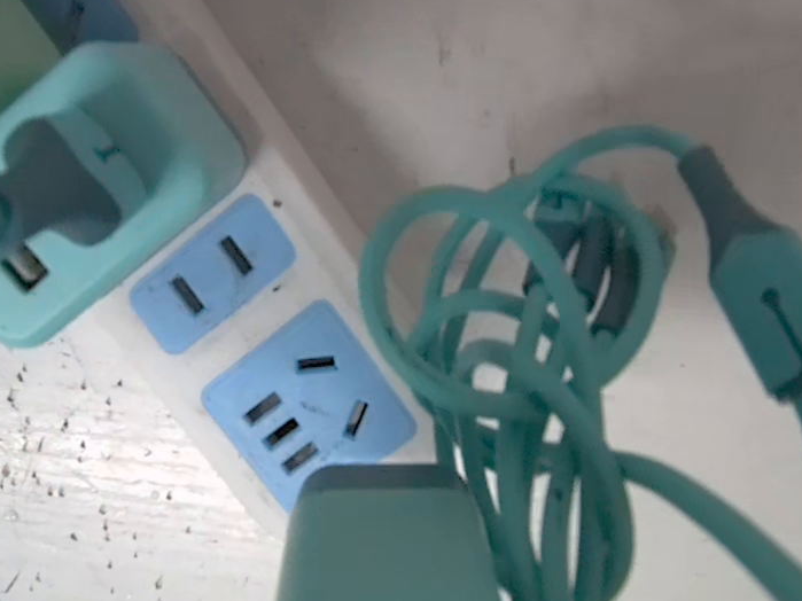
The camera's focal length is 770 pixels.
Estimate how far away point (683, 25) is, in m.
0.169
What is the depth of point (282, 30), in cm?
17.1
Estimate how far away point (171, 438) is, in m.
0.194
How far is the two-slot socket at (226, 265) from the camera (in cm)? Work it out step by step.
True size ≈ 3.3 cm
Edges: (148, 328), (279, 223)
Apparent size = sqrt((279 - 148)^2 + (328 - 223)^2) = 168 px
Distance = focal length * true size / apparent size = 770 * 3.3 / 168 = 15.1 cm
